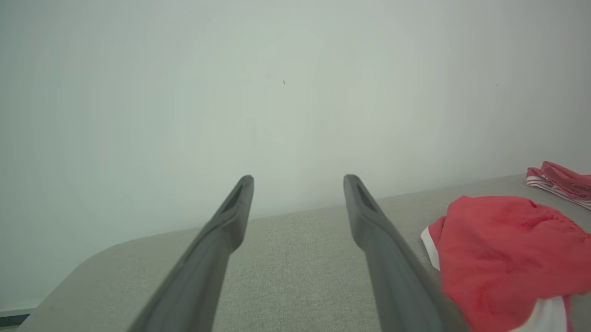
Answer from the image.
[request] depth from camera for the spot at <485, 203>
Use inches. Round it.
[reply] 11 in
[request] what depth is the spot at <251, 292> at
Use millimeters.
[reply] 276 mm
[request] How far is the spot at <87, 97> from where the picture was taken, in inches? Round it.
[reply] 18 in
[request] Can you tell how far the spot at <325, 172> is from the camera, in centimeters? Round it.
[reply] 59 cm
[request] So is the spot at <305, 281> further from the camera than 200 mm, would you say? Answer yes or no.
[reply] yes
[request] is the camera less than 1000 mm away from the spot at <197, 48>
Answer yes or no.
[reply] yes
